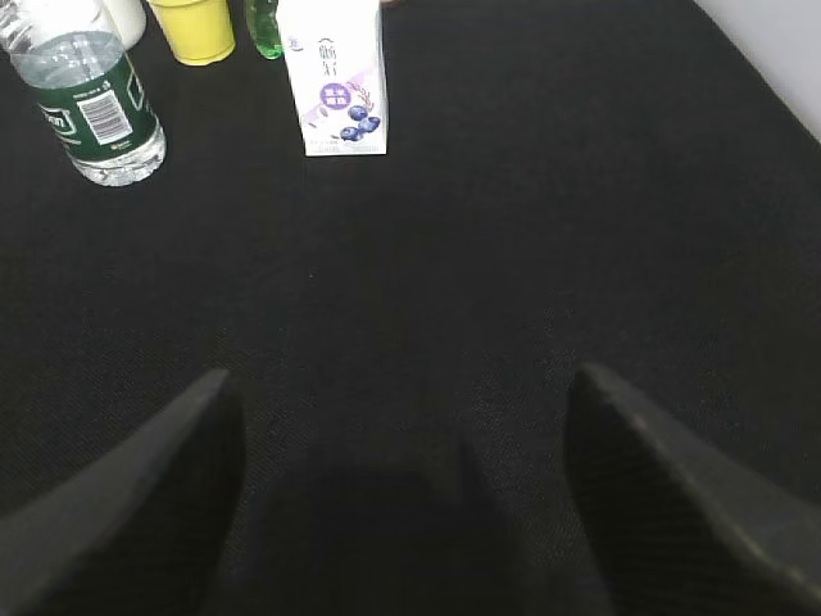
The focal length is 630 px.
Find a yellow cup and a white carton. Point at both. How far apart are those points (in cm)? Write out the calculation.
Yellow cup: at (196, 28), depth ≈ 44.3 cm
White carton: at (336, 80), depth ≈ 35.4 cm
Difference in the image plane ≈ 12.6 cm
Depth difference = 44.3 - 35.4 = 8.9 cm
Total distance = sqrt(difference in the image plane^2 + depth difference^2) = sqrt(12.6^2 + 8.9^2) = 15.4 cm
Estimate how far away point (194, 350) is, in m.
0.311
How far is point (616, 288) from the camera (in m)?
0.319
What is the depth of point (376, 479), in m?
0.268
